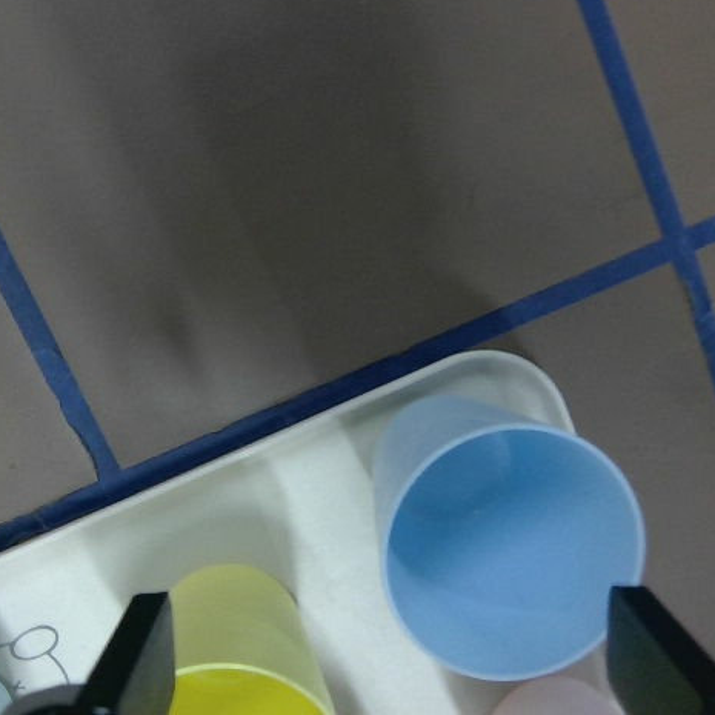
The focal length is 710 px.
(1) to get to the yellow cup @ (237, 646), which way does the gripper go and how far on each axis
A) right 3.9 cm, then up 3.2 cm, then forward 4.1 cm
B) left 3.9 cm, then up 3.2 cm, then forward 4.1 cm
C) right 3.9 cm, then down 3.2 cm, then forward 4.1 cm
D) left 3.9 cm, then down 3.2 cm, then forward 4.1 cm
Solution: D
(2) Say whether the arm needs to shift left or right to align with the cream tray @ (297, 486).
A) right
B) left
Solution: B
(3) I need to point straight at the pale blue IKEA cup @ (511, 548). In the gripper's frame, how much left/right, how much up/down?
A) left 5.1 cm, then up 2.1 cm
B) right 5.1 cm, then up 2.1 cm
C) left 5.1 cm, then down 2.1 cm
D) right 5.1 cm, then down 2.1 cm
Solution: D
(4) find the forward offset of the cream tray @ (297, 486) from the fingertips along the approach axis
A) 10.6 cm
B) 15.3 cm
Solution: A
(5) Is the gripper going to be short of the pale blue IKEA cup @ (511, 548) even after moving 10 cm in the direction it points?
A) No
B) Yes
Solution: A
